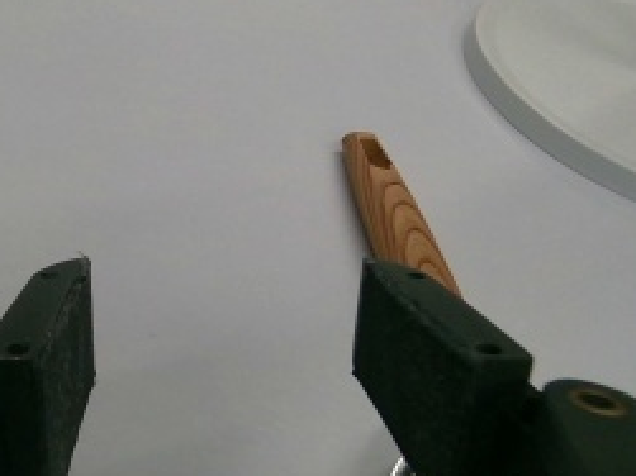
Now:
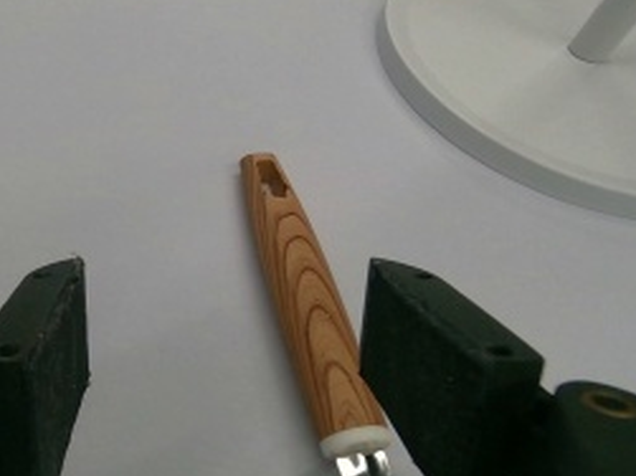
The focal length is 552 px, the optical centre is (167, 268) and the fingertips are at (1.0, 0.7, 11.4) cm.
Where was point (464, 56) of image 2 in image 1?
[552, 72]
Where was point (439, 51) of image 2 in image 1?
[527, 65]
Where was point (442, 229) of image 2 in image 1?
[528, 219]
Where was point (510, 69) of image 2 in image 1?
[595, 87]
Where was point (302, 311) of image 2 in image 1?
[410, 264]
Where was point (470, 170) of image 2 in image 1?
[555, 172]
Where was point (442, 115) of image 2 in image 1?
[530, 120]
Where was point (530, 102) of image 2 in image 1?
[616, 117]
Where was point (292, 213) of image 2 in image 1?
[397, 183]
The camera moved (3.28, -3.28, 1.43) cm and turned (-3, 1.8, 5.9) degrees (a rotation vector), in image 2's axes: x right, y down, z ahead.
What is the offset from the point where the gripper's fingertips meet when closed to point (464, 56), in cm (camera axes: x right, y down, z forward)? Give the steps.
Same point in image 1: (552, 72)
Lens distortion: small
Corrected for the turn = (552, 72) rotated by (3, -1.8, -5.9) degrees = (511, 5)
Parallax in y = 5 - 56 = -51 px
Pixels from centre = 5 - 268 = -263 px
Depth = (focal length * move down - pixels from centre * move ahead) / parallax = (552 * (-3.28) - (-263) * 1.43) / (-51) = (-1810.56 - (-376.09)) / (-51) = -1434.47 / (-51) = 28.1 cm
Right of the camera ~ 15.3 cm
Down from the camera ~ -10.9 cm
From the fingertips = (right, down, depth) - fingertips = (15.3, -10.9, 28.1) - (1.0, 0.7, 11.4) = (14.3, -11.6, 16.7) cm
Between the fingers? no
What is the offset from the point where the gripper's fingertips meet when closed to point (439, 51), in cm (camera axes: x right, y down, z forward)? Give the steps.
Same point in image 1: (527, 65)
Lens distortion: small
Corrected for the turn = (527, 65) rotated by (3, -1.8, -5.9) degrees = (486, 0)
Parallax in y = 0 - 51 = -51 px
Pixels from centre = 0 - 268 = -268 px
Depth = (focal length * move down - pixels from centre * move ahead) / parallax = (552 * (-3.28) - (-268) * 1.43) / (-51) = (-1810.56 - (-383.24)) / (-51) = -1427.32 / (-51) = 28.0 cm
Right of the camera = (x - centre x) * depth / focal length = (439 - 167) * 28.0 / 552 = 13.8 cm
Down from the camera = (y - centre y) * depth / focal length = (51 - 268) * 28.0 / 552 = -11.0 cm
From the fingertips = (right, down, depth) - fingertips = (13.8, -11.0, 28.0) - (1.0, 0.7, 11.4) = (12.8, -11.7, 16.6) cm
Between the fingers? no
